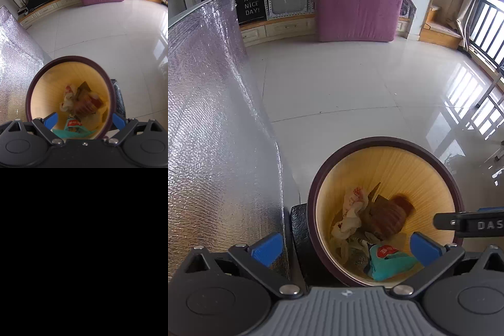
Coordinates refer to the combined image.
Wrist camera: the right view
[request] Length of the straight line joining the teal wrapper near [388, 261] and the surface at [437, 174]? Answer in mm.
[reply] It comes to 167 mm.
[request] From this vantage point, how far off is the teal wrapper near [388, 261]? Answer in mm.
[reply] Maybe 258 mm.
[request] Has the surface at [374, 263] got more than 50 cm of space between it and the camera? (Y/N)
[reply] N
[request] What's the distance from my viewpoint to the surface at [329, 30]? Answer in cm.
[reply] The surface at [329, 30] sits about 134.2 cm away.
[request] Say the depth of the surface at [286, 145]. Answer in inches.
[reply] Maybe 36.3 in.
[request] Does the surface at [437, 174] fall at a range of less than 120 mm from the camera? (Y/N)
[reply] N
